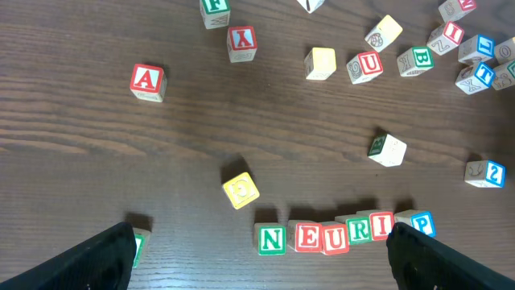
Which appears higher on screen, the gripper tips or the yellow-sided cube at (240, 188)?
the yellow-sided cube at (240, 188)

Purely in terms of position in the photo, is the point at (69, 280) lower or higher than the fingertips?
lower

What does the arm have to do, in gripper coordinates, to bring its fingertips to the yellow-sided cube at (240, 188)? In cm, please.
left by 2.0, down by 9.1, forward by 15.9

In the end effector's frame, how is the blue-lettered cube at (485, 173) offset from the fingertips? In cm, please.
right by 30.1, down by 11.2, forward by 22.2

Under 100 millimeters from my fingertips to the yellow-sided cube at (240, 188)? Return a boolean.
false

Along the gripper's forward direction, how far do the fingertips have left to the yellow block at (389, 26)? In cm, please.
31.1

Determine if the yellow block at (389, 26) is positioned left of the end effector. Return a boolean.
false

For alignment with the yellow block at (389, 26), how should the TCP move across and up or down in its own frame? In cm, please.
right by 17.4, up by 6.2

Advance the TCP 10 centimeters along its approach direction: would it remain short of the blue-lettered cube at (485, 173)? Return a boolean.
true

